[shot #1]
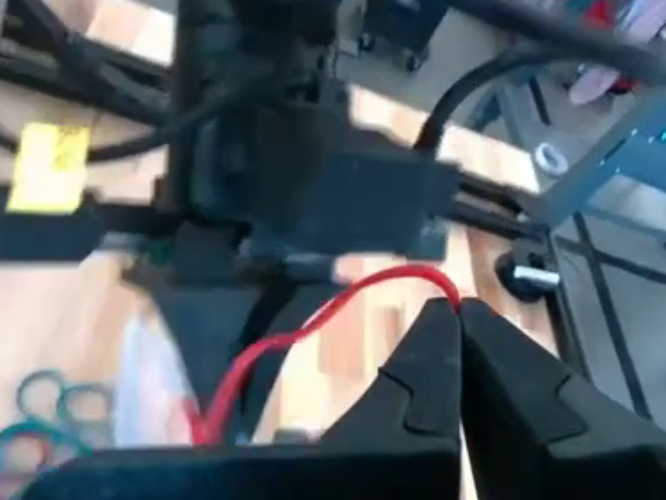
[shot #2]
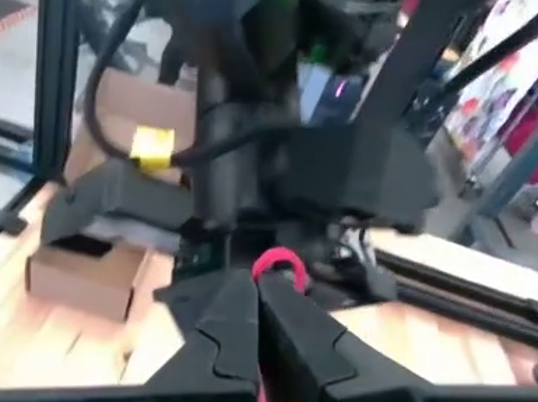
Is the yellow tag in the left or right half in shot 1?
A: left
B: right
A
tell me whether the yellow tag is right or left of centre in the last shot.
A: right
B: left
B
